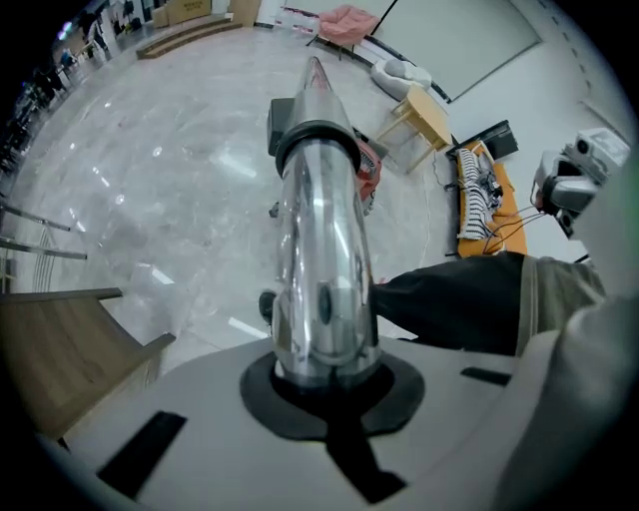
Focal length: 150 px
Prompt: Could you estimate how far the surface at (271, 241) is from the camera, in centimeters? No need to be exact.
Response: 72 centimeters.

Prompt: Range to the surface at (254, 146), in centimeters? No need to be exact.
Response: 73 centimeters.

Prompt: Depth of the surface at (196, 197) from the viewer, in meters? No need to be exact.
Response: 0.61 meters.

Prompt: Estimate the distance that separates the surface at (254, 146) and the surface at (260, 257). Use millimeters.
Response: 670 millimeters.

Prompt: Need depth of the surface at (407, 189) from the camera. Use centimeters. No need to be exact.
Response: 113 centimeters.

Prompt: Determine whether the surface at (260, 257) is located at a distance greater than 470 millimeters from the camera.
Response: Yep.

